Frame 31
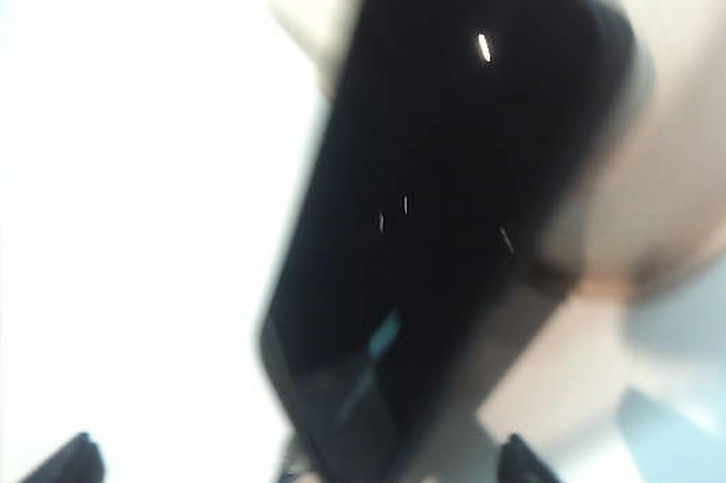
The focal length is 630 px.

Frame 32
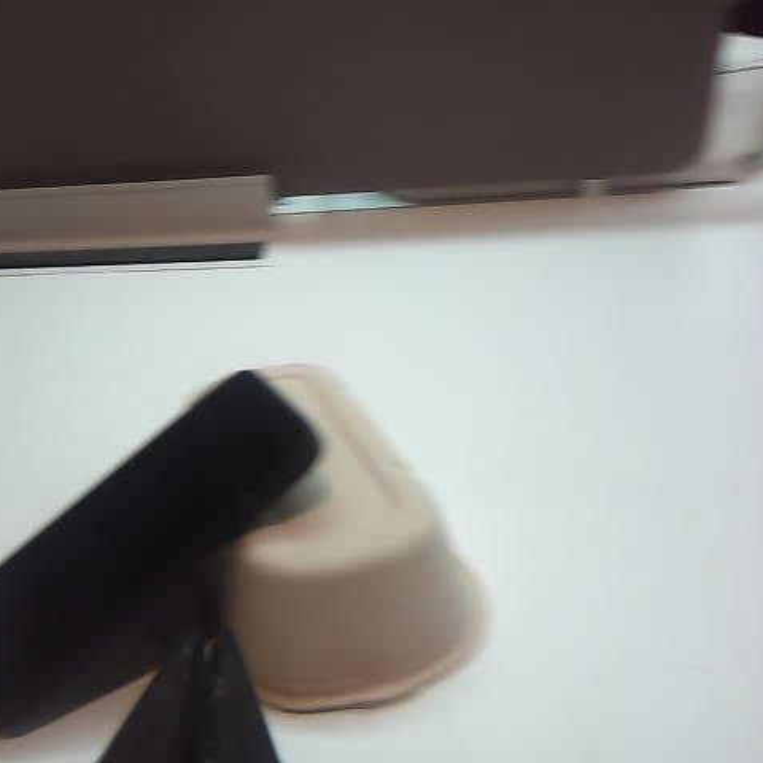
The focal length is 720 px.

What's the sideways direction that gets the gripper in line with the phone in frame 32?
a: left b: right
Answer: a
